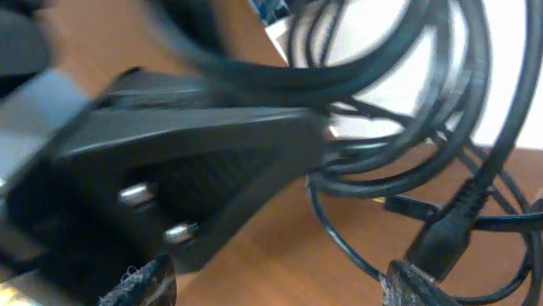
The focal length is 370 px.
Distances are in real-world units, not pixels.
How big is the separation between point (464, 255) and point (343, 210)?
31.1 cm

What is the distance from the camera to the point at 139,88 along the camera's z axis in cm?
13.2

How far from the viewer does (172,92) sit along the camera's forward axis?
126 millimetres

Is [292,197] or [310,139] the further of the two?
[292,197]

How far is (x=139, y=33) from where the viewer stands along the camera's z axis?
848 millimetres

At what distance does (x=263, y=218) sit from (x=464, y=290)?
1.955 feet

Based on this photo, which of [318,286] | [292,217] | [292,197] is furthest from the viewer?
[292,197]

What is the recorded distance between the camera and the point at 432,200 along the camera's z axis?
68.3cm

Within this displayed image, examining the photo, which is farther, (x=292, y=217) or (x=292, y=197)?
(x=292, y=197)

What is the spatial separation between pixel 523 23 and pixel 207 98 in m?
0.565

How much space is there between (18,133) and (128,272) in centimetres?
6.3

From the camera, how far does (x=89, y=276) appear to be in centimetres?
12.0

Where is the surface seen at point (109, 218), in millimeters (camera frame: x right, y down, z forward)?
(-53, 22, 123)

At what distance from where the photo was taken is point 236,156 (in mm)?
114

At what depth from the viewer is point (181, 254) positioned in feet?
0.435

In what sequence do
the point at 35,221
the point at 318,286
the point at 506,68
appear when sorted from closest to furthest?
the point at 35,221 → the point at 506,68 → the point at 318,286

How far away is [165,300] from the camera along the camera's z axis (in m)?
0.086

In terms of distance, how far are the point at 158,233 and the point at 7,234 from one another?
4.3 cm

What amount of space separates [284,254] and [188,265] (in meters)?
0.724

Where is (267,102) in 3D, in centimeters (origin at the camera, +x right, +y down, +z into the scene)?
(-0.1, -1.5, 11.1)

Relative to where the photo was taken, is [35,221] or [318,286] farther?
[318,286]

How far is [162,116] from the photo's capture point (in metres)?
0.113

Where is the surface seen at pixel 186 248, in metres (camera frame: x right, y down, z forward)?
(-0.030, 0.034, 0.131)
